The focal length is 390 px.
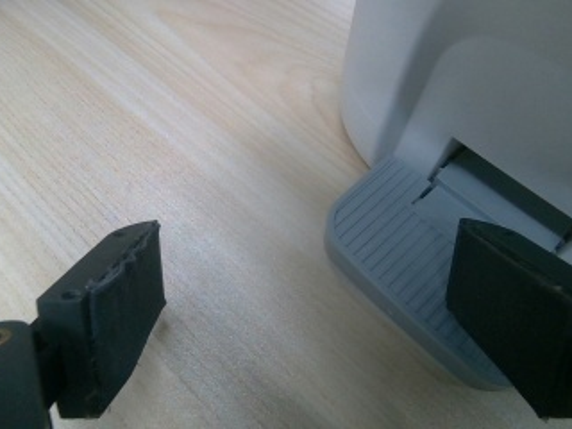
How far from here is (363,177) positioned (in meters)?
0.12

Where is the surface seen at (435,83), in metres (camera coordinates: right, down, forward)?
(0.040, -0.035, 0.106)

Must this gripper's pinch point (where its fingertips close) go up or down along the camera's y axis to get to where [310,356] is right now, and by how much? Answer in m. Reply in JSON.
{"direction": "down", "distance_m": 0.033}

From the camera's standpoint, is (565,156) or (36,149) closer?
(565,156)

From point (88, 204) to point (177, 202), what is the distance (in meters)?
0.03

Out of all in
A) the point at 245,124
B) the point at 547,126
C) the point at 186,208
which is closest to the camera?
the point at 547,126

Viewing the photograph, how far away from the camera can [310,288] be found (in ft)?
0.39

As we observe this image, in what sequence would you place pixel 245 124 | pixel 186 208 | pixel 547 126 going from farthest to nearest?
pixel 245 124 > pixel 186 208 > pixel 547 126

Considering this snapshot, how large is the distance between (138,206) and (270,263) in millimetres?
48

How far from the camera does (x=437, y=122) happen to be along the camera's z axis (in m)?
0.11

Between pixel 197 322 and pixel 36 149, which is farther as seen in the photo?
pixel 36 149

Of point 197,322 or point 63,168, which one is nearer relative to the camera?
point 197,322

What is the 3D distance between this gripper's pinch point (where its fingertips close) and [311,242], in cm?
1.6

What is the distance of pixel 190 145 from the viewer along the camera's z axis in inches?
5.67

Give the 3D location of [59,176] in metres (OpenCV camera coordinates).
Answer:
(-0.078, -0.013, 0.130)

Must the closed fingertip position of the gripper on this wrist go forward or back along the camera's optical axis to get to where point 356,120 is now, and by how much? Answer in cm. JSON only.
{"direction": "forward", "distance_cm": 2.3}

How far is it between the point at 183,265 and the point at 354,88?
0.08m

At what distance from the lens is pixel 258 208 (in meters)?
0.13

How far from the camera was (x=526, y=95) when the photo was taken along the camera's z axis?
9.1 cm

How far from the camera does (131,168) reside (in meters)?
0.14

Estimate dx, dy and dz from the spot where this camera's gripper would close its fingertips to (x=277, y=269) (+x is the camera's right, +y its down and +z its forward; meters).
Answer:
(-0.006, 0.010, 0.008)

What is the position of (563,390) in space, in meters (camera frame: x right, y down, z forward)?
(0.045, 0.029, 0.065)

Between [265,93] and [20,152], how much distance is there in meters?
0.10

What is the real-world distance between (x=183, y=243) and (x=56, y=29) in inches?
5.15

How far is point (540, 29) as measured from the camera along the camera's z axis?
0.08m

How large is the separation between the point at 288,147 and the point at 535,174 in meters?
0.08

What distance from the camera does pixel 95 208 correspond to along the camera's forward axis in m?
0.12
